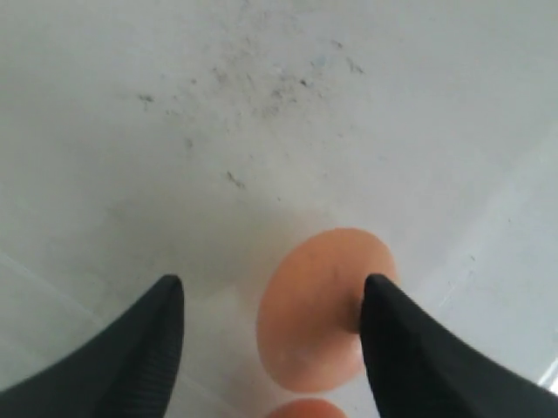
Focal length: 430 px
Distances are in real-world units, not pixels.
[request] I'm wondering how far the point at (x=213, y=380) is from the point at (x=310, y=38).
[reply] 5.3 in
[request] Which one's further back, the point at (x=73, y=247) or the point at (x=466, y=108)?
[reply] The point at (x=466, y=108)
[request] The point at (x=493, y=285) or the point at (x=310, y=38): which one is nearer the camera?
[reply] The point at (x=310, y=38)
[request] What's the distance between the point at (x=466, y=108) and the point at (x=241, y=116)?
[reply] 3.7 in
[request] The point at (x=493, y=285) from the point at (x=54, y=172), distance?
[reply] 7.2 in
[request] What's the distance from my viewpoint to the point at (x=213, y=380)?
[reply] 6.5 in
